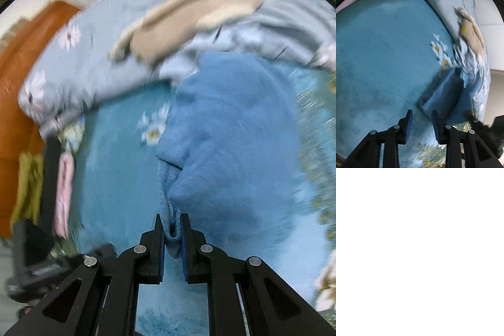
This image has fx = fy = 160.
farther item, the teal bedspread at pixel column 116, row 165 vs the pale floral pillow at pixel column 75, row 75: the pale floral pillow
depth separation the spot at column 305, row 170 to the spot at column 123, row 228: 16.8 cm
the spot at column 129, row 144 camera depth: 37.1 cm
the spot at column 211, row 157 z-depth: 13.3 cm
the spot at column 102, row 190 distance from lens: 39.4 cm
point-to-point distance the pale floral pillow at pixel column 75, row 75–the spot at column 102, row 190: 48.6 cm
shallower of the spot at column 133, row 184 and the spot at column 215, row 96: the spot at column 215, row 96
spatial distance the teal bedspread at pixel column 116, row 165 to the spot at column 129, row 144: 6.4 cm
